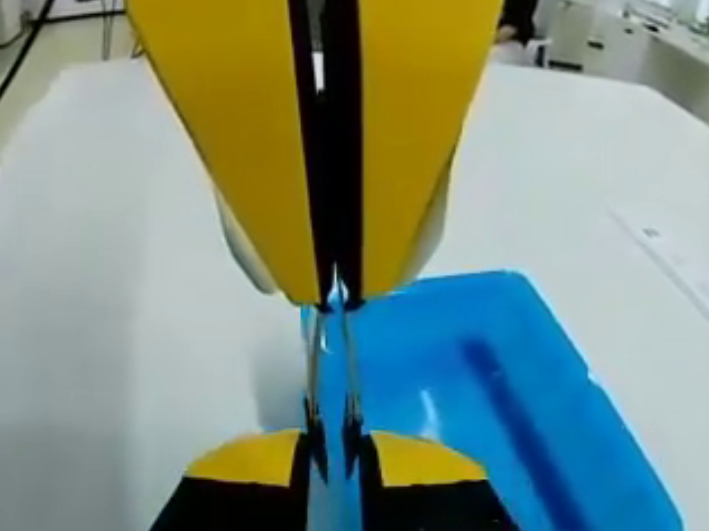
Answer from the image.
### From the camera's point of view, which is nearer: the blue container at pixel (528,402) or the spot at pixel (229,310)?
The blue container at pixel (528,402)

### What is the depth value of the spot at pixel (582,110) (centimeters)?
65.0cm

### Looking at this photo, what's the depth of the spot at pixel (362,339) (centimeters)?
23.8cm

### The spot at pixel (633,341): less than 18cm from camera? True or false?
False

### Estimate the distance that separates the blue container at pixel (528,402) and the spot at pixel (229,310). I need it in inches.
6.8in

